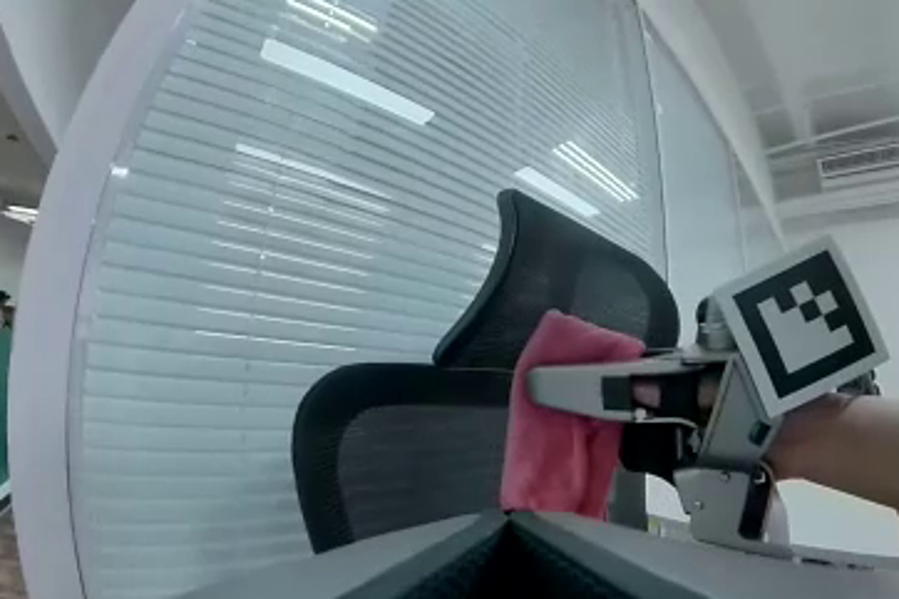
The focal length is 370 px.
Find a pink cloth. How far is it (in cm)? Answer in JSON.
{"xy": [557, 423], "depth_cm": 22.7}
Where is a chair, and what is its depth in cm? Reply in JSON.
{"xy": [411, 448], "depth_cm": 32.5}
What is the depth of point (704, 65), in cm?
169.4
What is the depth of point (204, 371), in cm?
29.0
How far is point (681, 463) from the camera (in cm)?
19.8
